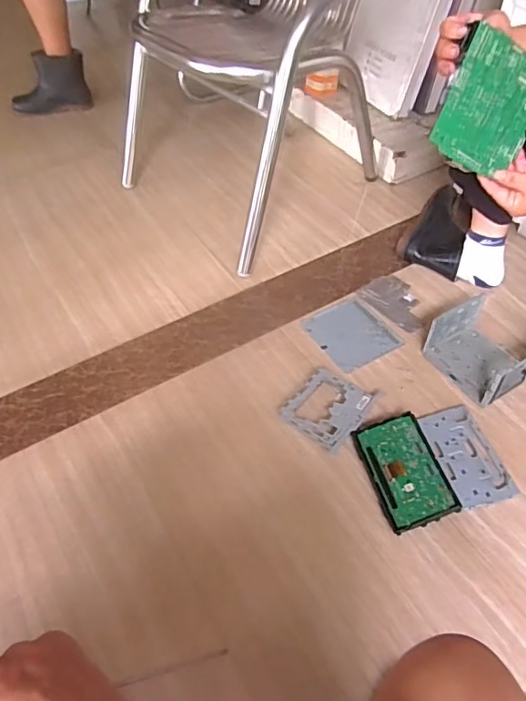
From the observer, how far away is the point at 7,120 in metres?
1.859

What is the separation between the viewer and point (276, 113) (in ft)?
3.517

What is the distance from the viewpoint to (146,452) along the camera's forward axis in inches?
37.34

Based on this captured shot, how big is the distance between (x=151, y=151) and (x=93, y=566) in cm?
130.6

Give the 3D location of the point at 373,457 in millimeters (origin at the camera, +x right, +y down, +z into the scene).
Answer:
(196, 192, 896)

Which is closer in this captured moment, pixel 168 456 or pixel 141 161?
pixel 168 456

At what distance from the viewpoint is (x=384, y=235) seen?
4.451 ft

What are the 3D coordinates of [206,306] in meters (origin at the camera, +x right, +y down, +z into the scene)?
(-0.126, -0.093, 1.213)

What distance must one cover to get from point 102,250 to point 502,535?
1111 mm

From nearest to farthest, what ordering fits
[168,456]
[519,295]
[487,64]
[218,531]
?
[487,64]
[218,531]
[168,456]
[519,295]

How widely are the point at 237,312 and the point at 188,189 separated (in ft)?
1.787

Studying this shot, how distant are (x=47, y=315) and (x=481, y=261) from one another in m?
0.973

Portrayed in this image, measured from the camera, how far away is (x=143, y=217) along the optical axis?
4.796ft

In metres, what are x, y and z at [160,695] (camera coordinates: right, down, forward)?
(-0.138, 0.467, 0.663)

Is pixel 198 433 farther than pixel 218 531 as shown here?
Yes

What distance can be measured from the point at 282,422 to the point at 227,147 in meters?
1.056

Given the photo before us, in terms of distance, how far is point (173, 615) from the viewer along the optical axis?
0.760m

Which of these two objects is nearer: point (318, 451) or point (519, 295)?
point (318, 451)

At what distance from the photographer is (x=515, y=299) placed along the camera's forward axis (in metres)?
1.153

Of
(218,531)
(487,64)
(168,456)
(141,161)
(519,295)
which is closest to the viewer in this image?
(487,64)

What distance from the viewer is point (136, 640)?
2.424 ft

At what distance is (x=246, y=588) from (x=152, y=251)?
34.14 inches

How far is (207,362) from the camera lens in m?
1.097
